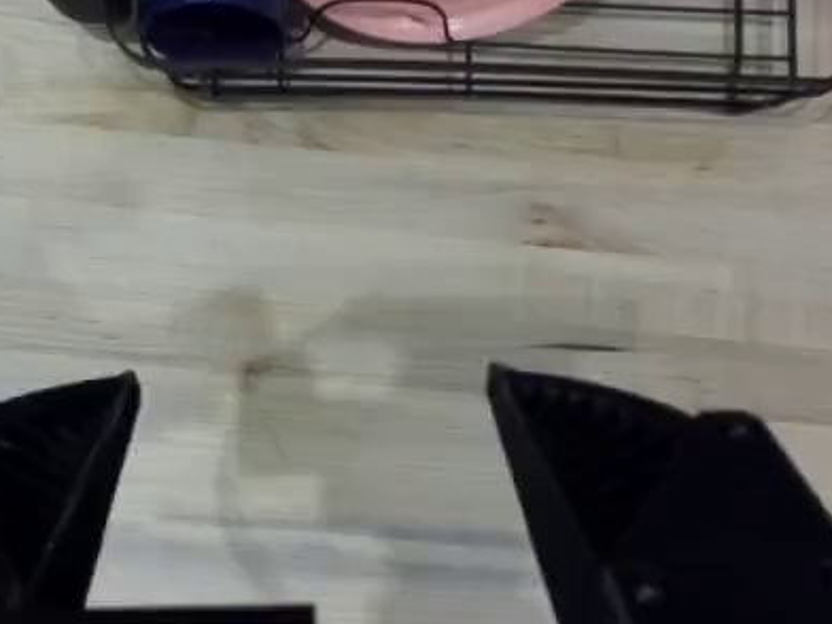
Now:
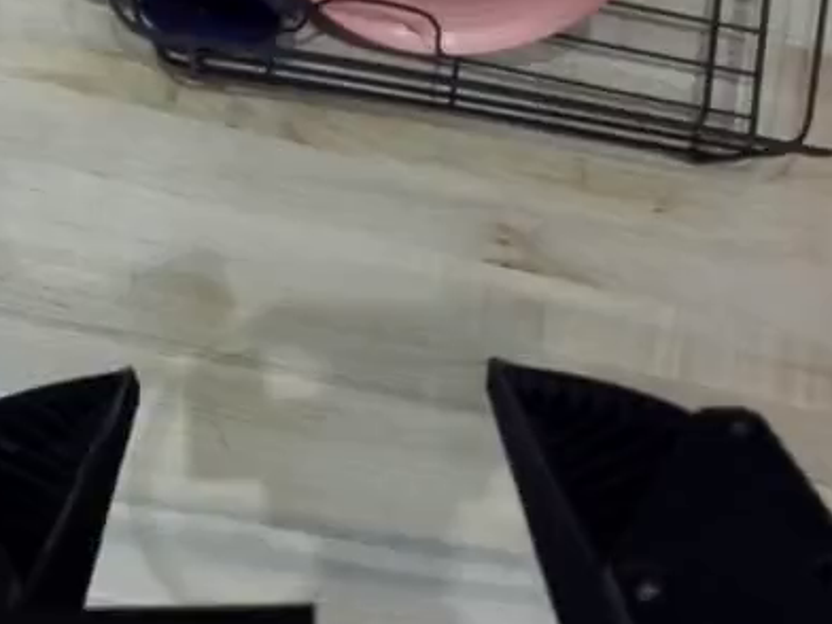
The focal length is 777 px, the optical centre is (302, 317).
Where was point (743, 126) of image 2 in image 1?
[782, 68]
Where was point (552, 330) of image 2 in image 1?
[603, 304]
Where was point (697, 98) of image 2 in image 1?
[728, 47]
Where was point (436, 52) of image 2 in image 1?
[446, 39]
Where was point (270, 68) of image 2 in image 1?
[283, 80]
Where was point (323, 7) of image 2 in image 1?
[326, 12]
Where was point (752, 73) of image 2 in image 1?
[785, 12]
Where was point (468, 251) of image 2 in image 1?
[504, 235]
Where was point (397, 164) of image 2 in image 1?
[422, 157]
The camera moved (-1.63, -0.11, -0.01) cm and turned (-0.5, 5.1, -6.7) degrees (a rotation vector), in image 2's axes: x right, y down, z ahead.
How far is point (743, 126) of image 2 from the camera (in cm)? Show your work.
In image 1: (782, 68)
Lens distortion: small
Without the rotation = (782, 68) rotated by (0.5, -5.1, 6.7) degrees = (717, 124)
Shift in x = 717 - 743 = -26 px
Pixels from centre = 717 - 302 = 415 px
Depth = (focal length · move right - pixels from centre · move ahead) / shift = (777 · (-1.63) - 415 · (-0.01)) / (-26) = (-1266.51 - (-4.15)) / (-26) = -1262.36 / (-26) = 48.6 cm
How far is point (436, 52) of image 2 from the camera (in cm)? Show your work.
In image 1: (446, 39)
Lens distortion: small
Without the rotation = (446, 39) rotated by (0.5, -5.1, 6.7) degrees = (407, 50)
Shift in x = 407 - 436 = -29 px
Pixels from centre = 407 - 302 = 105 px
Depth = (focal length · move right - pixels from centre · move ahead) / shift = (777 · (-1.63) - 105 · (-0.01)) / (-29) = (-1266.51 - (-1.05)) / (-29) = -1265.46 / (-29) = 43.6 cm
